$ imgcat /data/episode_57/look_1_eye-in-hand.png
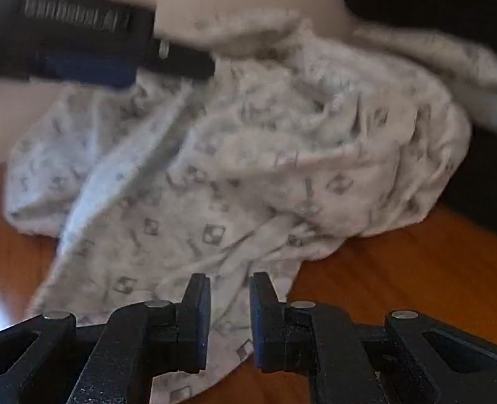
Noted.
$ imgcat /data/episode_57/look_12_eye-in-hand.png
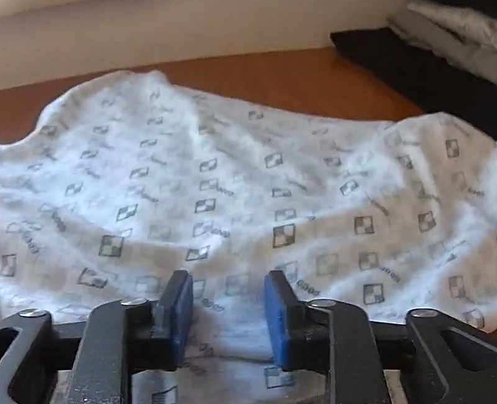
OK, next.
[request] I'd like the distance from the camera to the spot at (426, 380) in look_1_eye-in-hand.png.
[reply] 6.8 centimeters.
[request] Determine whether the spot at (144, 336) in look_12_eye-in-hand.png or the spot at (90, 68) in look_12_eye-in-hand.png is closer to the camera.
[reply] The spot at (144, 336) in look_12_eye-in-hand.png.
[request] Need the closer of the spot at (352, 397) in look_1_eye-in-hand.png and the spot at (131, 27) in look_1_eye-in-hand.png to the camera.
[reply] The spot at (352, 397) in look_1_eye-in-hand.png.
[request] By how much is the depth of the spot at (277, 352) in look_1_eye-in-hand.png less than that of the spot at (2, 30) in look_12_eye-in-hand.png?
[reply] 31.9 centimeters.
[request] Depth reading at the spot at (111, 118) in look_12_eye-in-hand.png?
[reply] 26.2 centimeters.
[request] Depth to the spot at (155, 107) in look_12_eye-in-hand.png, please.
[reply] 27.0 centimeters.
